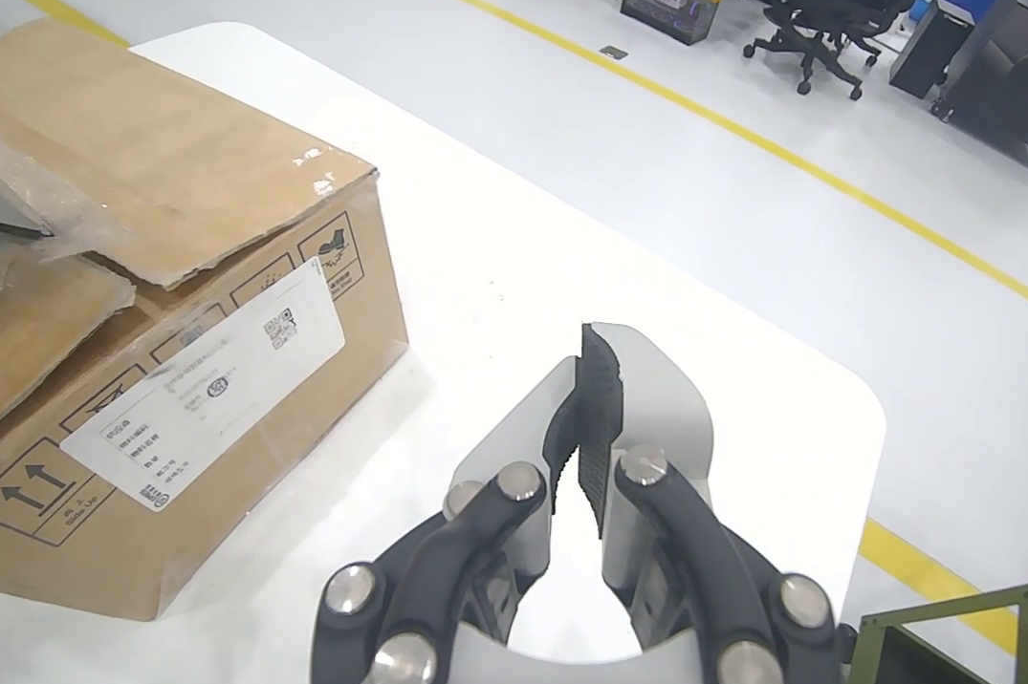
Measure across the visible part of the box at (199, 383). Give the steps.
True span ≈ 28.5 cm
Opposite edges: (199, 84), (199, 566)
Span in the image = 566 - 84 = 482 px
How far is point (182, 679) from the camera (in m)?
0.240
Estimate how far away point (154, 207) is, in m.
0.200
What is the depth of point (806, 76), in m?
2.260
